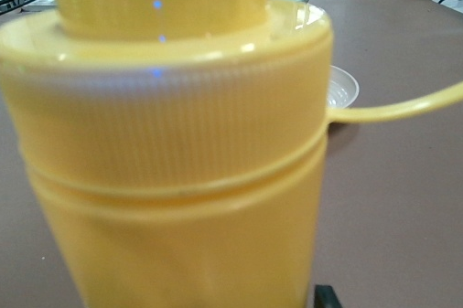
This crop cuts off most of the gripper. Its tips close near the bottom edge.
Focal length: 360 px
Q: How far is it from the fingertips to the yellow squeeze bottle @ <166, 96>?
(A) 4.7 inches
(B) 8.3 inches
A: (A) 4.7 inches
